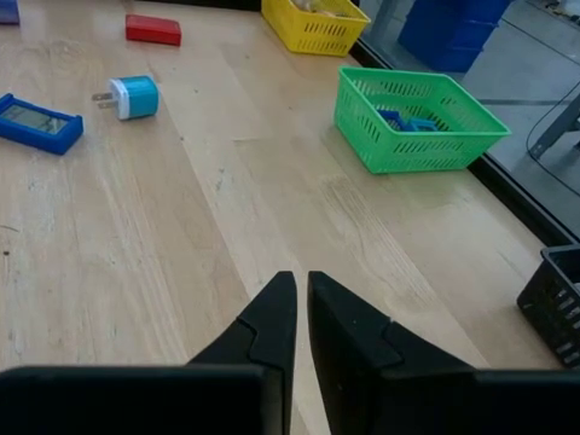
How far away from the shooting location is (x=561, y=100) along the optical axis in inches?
125.77

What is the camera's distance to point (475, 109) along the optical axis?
427mm

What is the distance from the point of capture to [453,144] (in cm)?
38.1

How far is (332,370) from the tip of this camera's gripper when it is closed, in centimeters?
3.2

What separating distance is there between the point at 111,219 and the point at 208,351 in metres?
0.226

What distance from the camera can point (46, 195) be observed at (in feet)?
0.844

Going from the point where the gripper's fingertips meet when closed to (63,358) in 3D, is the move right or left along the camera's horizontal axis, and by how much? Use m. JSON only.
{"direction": "left", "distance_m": 0.119}

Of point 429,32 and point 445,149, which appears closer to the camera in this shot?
point 445,149

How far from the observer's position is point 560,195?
7.209 ft

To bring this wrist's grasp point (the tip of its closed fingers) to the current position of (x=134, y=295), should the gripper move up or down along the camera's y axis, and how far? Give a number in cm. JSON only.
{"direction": "down", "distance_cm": 2.7}

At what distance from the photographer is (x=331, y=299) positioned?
0.086 meters

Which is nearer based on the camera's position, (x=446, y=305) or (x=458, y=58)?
(x=446, y=305)

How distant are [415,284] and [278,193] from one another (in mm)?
127

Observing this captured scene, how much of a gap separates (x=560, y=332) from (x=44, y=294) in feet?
1.094

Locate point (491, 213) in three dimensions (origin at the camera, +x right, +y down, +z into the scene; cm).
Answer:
(19.5, -0.4, 39.6)

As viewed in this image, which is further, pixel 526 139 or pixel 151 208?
pixel 526 139

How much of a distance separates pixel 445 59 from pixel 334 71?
2803 mm

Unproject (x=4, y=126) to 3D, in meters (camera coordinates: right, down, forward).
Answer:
(-0.211, -0.067, 0.273)

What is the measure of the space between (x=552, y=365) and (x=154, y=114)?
1.207 feet

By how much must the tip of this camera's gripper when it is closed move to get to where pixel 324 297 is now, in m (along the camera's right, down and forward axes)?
(0.005, -0.002, -0.022)

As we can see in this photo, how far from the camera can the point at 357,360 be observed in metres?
0.067

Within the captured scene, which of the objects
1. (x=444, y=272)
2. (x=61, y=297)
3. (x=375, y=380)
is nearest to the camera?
(x=375, y=380)

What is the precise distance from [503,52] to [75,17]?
4.097m

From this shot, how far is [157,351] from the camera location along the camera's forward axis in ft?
0.687

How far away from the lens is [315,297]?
0.091 meters

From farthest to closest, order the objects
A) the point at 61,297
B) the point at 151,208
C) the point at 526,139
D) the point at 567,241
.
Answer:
the point at 526,139 > the point at 567,241 > the point at 151,208 > the point at 61,297

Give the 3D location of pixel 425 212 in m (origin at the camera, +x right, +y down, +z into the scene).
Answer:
(0.123, -0.005, 0.367)
